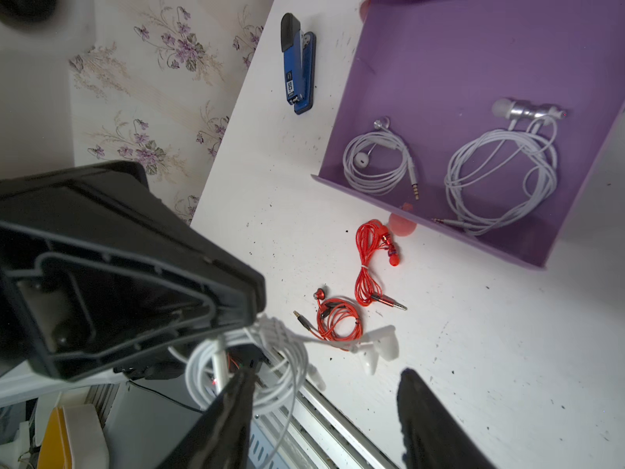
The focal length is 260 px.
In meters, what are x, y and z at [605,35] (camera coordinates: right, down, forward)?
(0.190, -0.120, 0.165)

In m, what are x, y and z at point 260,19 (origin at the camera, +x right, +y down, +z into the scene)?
(-0.126, -0.492, 0.648)

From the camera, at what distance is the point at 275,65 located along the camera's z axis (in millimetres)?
536

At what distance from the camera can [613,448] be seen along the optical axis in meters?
0.183

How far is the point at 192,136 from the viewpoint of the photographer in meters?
0.624

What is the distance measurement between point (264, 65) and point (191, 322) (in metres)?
0.595

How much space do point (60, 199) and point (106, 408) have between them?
31.85 inches

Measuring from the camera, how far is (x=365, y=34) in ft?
0.805

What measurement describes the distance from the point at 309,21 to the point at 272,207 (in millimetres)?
346

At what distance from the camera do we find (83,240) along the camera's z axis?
0.083 metres

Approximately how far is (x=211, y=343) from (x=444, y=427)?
8.1 centimetres

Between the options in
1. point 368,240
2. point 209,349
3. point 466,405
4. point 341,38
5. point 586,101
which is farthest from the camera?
point 341,38

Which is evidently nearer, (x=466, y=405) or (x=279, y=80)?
(x=466, y=405)

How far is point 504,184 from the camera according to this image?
0.655ft

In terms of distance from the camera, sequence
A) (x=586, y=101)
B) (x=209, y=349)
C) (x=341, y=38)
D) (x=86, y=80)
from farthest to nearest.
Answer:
(x=86, y=80) → (x=341, y=38) → (x=586, y=101) → (x=209, y=349)

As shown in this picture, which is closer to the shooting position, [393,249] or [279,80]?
[393,249]

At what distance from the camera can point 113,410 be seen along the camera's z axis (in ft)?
2.060

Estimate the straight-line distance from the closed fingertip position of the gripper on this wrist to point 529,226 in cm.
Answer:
19.1

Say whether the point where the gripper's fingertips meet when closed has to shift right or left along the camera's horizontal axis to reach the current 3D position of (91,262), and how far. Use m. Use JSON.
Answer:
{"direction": "left", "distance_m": 0.074}

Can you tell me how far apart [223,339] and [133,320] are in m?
0.037

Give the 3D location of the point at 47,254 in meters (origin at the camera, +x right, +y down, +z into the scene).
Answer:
(-0.083, 0.006, 0.084)

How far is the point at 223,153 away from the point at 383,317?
47.3cm

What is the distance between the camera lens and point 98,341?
0.331 ft

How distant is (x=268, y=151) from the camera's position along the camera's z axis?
48.9 cm

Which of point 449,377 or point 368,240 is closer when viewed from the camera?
point 449,377

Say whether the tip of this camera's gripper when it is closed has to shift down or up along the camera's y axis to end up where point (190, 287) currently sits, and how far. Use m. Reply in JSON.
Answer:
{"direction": "up", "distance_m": 0.034}

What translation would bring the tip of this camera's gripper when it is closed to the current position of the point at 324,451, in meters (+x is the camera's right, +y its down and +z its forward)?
(0.012, 0.186, 0.212)
